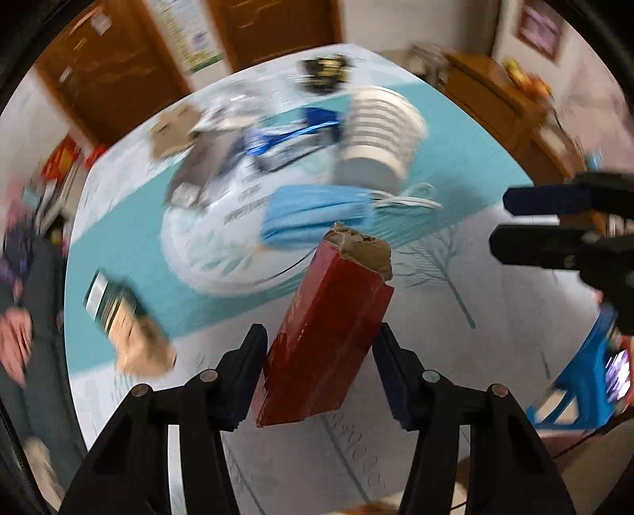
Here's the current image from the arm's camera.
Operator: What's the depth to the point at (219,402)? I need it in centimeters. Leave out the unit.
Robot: 6.4
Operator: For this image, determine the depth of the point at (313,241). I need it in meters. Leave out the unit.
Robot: 0.190
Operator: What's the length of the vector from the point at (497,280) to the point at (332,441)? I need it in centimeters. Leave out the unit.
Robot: 18.0
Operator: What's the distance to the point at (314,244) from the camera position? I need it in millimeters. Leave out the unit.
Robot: 195
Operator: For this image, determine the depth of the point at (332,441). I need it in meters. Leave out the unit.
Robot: 0.141
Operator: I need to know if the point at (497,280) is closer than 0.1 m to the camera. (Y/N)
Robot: N
